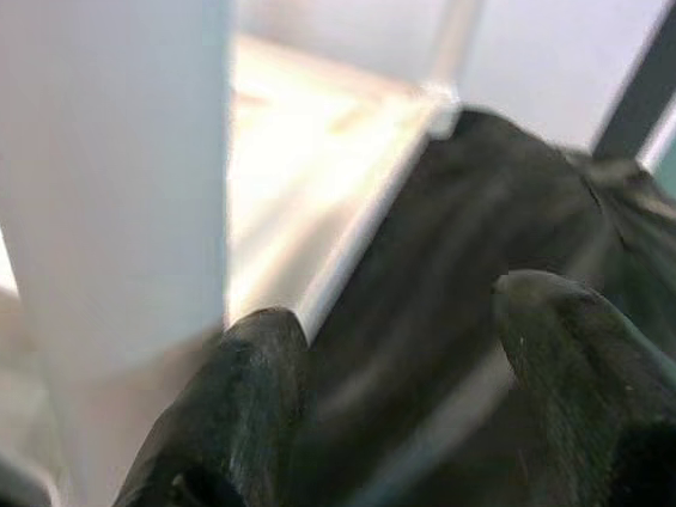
Estimate depth: point <205, 136>. -> Point <205, 136> sits about 7.5cm away.
is point <645, 414> closer than 3cm to the camera
Yes or no? -> no
how far is it point <626, 338> to point <596, 456> -> Approximately 1.7cm.
Range to point <645, 419>? -> Approximately 5.7cm.
Can you tell how far point <117, 365> is from the camera? -> 8.5cm or so.
Can you tell if point <596, 456> is more than 4cm away from the camera? Yes or no? -> yes
